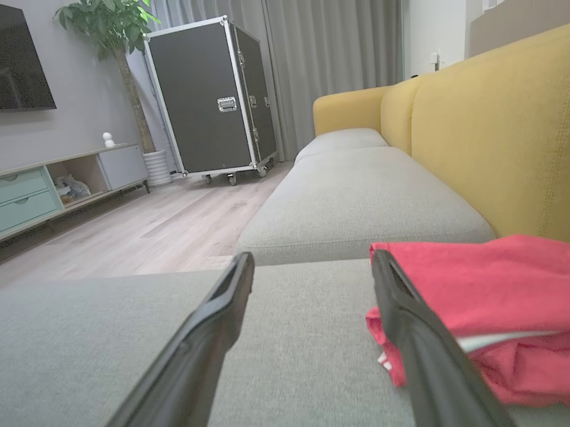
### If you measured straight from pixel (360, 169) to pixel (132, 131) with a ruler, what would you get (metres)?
Approximately 3.16 metres

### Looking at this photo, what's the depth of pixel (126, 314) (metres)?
Approximately 0.37 metres

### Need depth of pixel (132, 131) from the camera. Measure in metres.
Approximately 3.39 metres

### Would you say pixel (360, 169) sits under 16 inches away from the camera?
No

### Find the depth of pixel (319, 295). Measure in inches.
Approximately 13 inches

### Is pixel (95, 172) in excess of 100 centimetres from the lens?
Yes

